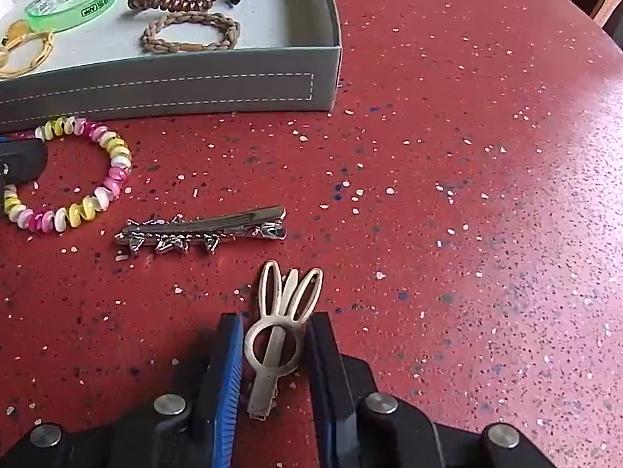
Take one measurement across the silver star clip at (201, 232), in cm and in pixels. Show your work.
Physical size ≈ 6.2 cm
Edges: (116, 240), (284, 226)
Apparent size = √((284 − 116)² + (240 − 226)²) = 169 px
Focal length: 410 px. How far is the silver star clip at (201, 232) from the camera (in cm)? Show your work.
Distance from the camera = focal length × physical size ÷ apparent size = 410 × 6.2 ÷ 169 = 15.0 cm
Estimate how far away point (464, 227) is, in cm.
15.3
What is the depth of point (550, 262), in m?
0.142
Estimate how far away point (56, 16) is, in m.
0.232
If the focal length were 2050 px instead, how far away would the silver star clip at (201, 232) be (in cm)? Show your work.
Distance from the camera = focal length × physical size ÷ apparent size = 2050 × 6.2 ÷ 169 = 75.2 cm
